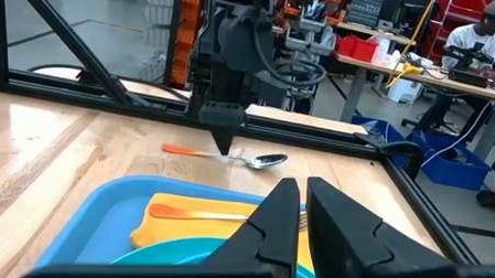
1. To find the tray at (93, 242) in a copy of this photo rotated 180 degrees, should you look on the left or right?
right
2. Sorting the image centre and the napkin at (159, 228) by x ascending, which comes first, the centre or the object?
the object
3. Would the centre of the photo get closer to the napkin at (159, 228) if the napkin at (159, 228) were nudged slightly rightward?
yes
